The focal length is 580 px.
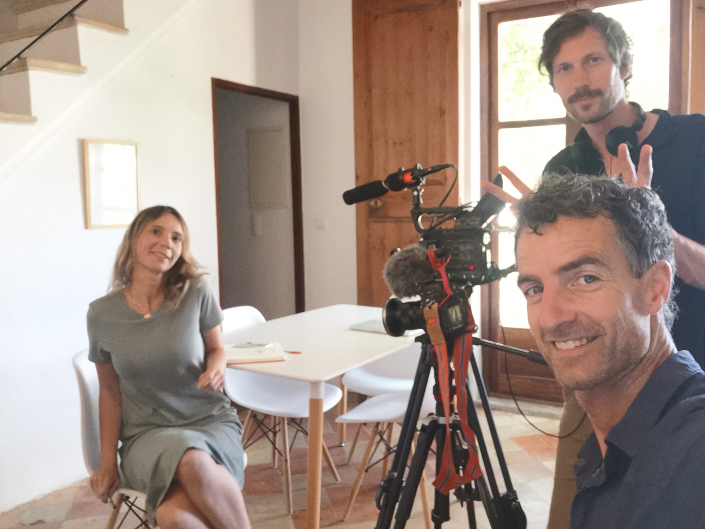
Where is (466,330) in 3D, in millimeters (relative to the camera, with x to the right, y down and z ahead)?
(247, 142, 1243)

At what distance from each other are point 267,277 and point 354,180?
1.10m

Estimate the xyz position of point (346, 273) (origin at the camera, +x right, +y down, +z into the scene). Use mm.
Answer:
(-39, 63, 4221)

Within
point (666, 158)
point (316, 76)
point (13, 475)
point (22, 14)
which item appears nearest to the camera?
point (666, 158)

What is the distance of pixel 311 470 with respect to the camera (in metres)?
2.01

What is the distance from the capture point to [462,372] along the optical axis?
1.29 metres

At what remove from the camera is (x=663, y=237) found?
2.84ft

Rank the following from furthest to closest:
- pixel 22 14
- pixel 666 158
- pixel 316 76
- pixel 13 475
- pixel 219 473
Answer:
1. pixel 316 76
2. pixel 22 14
3. pixel 13 475
4. pixel 219 473
5. pixel 666 158

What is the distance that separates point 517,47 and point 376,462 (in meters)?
2.77

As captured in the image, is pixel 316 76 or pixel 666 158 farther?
pixel 316 76

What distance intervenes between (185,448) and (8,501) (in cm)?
144

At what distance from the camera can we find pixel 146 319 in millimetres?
2071

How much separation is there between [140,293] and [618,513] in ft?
5.98

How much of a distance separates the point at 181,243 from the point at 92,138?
1174 millimetres

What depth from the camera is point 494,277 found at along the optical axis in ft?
4.21

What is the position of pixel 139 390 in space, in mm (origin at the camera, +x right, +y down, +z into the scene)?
(-730, 432, 2041)

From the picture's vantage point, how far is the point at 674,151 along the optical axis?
1276mm

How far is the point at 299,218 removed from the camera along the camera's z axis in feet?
14.4

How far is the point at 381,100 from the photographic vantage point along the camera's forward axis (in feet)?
12.7

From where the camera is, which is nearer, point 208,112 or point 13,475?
point 13,475

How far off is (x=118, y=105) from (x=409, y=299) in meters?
2.01

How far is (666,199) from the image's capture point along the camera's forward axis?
4.20 ft
